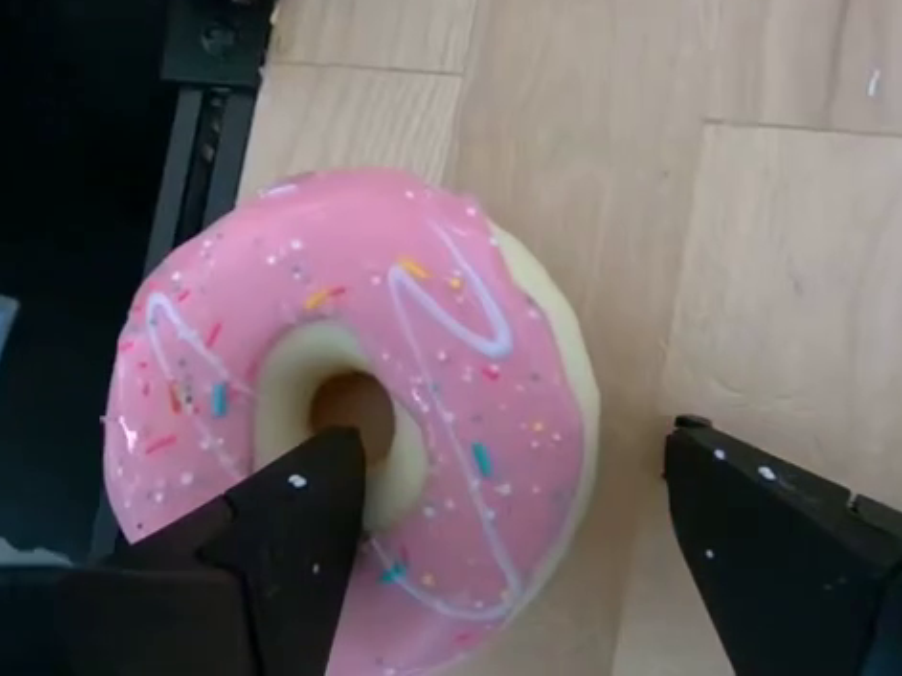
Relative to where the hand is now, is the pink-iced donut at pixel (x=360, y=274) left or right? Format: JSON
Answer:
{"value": "left"}
